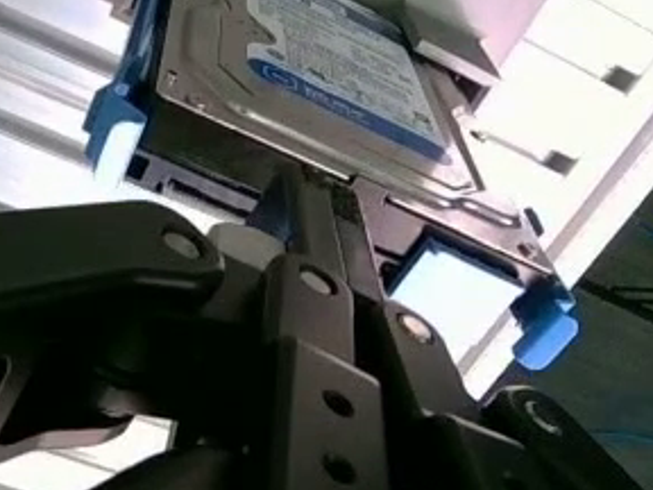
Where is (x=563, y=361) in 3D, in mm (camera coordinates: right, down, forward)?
(384, 192, 1501)

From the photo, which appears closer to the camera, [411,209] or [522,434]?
[522,434]

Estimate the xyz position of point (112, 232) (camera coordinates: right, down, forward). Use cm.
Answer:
(-2.7, -0.2, 11.0)

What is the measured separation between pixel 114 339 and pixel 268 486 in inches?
1.45

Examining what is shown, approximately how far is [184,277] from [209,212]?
0.089 metres

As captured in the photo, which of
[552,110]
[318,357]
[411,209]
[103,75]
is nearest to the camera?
[318,357]

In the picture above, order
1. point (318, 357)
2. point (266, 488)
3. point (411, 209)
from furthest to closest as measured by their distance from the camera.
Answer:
point (411, 209) > point (318, 357) > point (266, 488)

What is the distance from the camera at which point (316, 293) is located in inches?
4.84

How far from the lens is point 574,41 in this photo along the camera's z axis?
348 mm

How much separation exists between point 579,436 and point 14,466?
0.380 metres

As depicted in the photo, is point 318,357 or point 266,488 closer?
point 266,488

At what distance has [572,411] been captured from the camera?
1.562 metres

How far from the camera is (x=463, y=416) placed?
4.49 inches

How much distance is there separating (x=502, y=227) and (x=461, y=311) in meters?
0.023

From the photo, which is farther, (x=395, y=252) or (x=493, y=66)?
(x=493, y=66)

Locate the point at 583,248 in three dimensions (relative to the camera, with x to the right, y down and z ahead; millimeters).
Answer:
(110, 2, 398)

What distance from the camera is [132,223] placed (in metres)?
0.114

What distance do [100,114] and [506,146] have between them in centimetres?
22.6

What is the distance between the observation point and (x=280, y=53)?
23.1 centimetres

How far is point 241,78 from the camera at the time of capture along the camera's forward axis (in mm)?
207

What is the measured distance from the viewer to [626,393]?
1.548 meters

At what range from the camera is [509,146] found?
37.0 centimetres

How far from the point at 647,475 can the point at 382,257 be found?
63.55 inches
